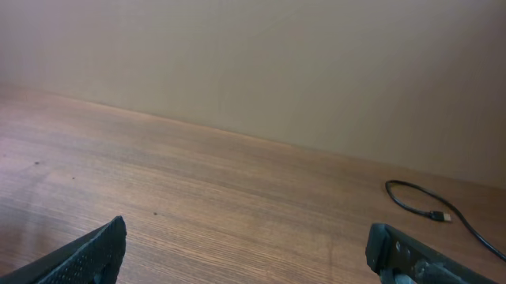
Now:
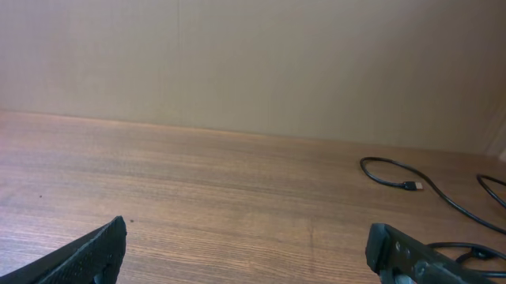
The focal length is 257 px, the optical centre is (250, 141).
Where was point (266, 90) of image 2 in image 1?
[297, 100]
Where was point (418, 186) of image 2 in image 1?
[446, 218]
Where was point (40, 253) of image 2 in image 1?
[69, 233]
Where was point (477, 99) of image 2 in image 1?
out of view
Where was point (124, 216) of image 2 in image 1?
[147, 209]
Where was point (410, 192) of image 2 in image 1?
[437, 222]
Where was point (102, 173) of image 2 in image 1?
[130, 164]
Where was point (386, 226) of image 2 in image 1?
on the gripper
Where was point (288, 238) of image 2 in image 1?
[306, 252]
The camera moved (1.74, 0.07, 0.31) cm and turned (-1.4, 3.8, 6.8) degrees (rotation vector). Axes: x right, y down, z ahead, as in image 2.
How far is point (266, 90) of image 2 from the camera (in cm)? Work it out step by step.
Match in image 1: (297, 100)
Lens distortion: small
With the camera's turn undone = (297, 100) rotated by (1.4, -3.8, -6.8) degrees = (274, 90)
Disparity in x = 274 − 266 = 8 px, too small to triangulate
Depth ≈ 59.7 cm
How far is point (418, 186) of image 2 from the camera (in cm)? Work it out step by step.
Match in image 1: (446, 218)
Lens distortion: small
With the camera's turn undone = (446, 218) rotated by (1.4, -3.8, -6.8) degrees = (426, 186)
Disparity in x = 426 − 418 = 8 px, too small to triangulate
Depth ≈ 46.1 cm
